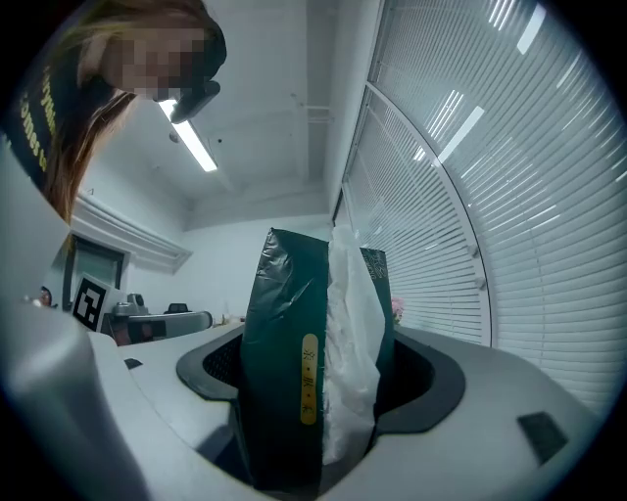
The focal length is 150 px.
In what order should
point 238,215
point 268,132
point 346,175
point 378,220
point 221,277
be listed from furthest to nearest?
point 238,215 → point 221,277 → point 268,132 → point 346,175 → point 378,220

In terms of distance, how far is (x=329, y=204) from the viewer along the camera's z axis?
253.4 centimetres

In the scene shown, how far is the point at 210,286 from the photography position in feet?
7.461

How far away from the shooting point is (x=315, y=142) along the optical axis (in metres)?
2.179

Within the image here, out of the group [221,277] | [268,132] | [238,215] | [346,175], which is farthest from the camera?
[238,215]

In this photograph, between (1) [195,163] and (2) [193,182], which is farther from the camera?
(2) [193,182]

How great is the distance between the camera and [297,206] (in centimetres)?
270.5

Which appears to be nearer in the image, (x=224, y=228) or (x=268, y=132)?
(x=268, y=132)

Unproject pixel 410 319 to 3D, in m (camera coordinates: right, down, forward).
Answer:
(0.517, 0.374, 0.681)

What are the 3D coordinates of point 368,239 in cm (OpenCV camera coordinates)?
(44.8, -9.7, 120.4)

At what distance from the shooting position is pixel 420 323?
1.975 ft

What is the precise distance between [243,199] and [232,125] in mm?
1407

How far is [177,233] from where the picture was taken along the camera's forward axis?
2406 mm

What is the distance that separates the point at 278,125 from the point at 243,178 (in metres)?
1.321

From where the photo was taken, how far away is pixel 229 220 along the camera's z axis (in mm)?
2620

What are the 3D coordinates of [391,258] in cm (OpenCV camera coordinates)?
(47.9, 5.1, 87.7)

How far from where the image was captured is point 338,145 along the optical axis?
5.174 feet

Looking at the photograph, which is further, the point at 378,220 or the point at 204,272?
the point at 204,272

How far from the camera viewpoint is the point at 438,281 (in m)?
0.502

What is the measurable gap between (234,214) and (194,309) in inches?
76.81

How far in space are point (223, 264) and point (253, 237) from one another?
2.378 feet

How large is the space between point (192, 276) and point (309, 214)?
251.1cm

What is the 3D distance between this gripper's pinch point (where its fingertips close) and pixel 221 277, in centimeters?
278.3

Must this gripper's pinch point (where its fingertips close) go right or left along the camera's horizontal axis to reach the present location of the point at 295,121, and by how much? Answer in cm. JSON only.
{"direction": "left", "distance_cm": 27.6}

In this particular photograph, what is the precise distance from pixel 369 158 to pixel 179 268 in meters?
3.576

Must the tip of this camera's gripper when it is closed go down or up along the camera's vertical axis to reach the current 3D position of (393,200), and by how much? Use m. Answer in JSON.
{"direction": "up", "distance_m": 0.352}

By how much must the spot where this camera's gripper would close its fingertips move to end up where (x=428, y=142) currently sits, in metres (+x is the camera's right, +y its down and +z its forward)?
(0.468, -0.497, 0.329)
